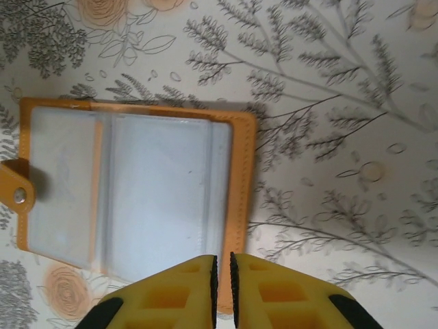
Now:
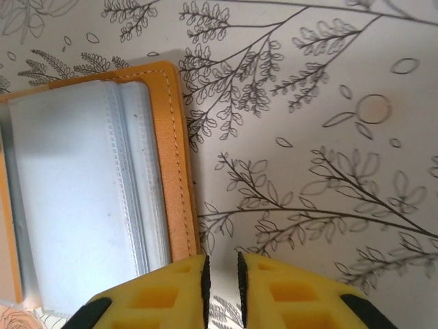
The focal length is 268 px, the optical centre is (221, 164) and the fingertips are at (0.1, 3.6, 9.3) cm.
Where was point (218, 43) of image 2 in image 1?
[273, 104]
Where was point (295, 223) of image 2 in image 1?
[305, 238]
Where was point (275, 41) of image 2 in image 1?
[314, 112]
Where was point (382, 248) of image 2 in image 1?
[361, 264]
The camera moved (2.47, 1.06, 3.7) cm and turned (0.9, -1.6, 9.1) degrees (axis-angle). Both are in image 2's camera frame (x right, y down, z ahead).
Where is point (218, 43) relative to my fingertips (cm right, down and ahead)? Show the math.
Match in image 1: (273, 104)
Lens distortion: small
With the camera's turn undone = (273, 104) rotated by (-0.9, 1.6, -9.1) degrees = (271, 100)
Parallax in y = 100 - 43 = 57 px
Pixels from centre = 100 - 164 = -64 px
Depth = (focal length * move down - pixels from centre * move ahead) / parallax = (268 * 1.06 - (-64) * 3.7) / 57 = (284.08 - (-236.8)) / 57 = 520.88 / 57 = 9.1 cm
Right of the camera = (x - centre x) * depth / focal length = (218 - 221) * 9.1 / 268 = -0.1 cm
Down from the camera = (y - centre y) * depth / focal length = (43 - 164) * 9.1 / 268 = -4.1 cm
From the fingertips = (right, down, depth) - fingertips = (-0.1, -4.1, 9.1) - (0.1, 3.6, 9.3) = (-0.2, -7.7, -0.2) cm
Would closing now pinch that exact spot? no
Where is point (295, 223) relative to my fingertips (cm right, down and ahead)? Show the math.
Match in image 1: (305, 238)
Lens distortion: small
With the camera's turn undone = (305, 238) rotated by (-0.9, 1.6, -9.1) degrees = (325, 228)
Parallax in x = 325 - 295 = 30 px
Pixels from centre = 325 - 221 = 104 px
Depth = (focal length * move right - pixels from centre * move ahead) / parallax = (268 * 2.47 - 104 * 3.7) / 30 = (661.96 - 384.8) / 30 = 277.16 / 30 = 9.2 cm
Right of the camera = (x - centre x) * depth / focal length = (295 - 221) * 9.2 / 268 = 2.5 cm
Down from the camera = (y - centre y) * depth / focal length = (223 - 164) * 9.2 / 268 = 2.0 cm
From the fingertips = (right, down, depth) - fingertips = (2.5, 2.0, 9.2) - (0.1, 3.6, 9.3) = (2.4, -1.6, -0.1) cm
Would closing now pinch that exact spot? maybe
